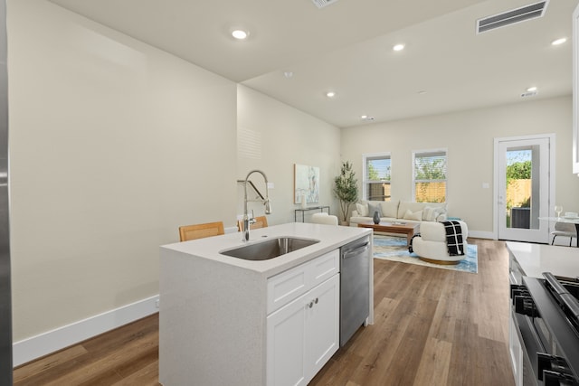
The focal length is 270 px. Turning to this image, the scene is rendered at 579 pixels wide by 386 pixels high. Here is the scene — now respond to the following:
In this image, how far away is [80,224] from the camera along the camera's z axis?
224cm

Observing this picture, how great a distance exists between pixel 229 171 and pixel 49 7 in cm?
220

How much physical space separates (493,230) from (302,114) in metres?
5.17

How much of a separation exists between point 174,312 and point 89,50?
2.33 m

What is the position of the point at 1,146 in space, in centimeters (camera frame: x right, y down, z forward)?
(-78, -12, 72)

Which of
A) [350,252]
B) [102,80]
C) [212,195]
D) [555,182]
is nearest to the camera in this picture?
[350,252]

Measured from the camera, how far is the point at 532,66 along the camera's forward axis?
13.2ft

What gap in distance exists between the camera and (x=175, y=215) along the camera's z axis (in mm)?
2971

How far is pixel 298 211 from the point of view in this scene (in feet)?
20.6

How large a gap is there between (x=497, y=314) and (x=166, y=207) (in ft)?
11.5

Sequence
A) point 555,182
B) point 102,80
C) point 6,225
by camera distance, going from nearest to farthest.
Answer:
point 6,225 → point 102,80 → point 555,182

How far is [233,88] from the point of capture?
369 centimetres

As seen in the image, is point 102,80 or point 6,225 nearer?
point 6,225

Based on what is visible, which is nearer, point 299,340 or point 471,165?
point 299,340

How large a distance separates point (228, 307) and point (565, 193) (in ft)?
23.6

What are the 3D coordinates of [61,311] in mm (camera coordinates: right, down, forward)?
(-1832, 951, 2135)

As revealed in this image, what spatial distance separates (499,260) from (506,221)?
7.28ft

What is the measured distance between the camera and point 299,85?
15.7 ft

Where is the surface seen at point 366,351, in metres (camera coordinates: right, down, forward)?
(0.58, 1.19, 2.01)

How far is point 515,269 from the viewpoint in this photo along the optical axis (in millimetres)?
1519

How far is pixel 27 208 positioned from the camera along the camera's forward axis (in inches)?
78.0

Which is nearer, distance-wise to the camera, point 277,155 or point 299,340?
point 299,340

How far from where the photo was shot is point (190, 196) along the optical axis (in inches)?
123
